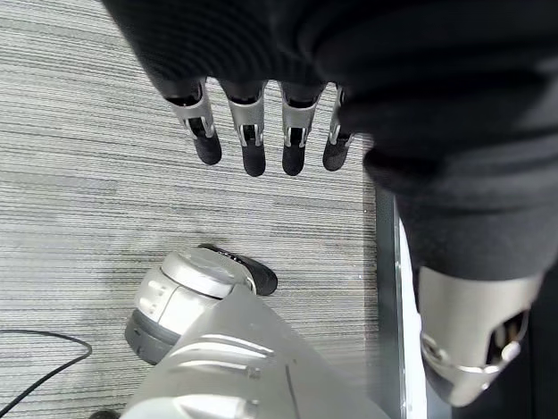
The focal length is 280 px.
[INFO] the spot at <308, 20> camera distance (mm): 56
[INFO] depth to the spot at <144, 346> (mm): 227
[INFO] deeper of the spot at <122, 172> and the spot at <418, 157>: spot at <122, 172>
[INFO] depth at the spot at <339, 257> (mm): 599
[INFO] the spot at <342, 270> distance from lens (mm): 595
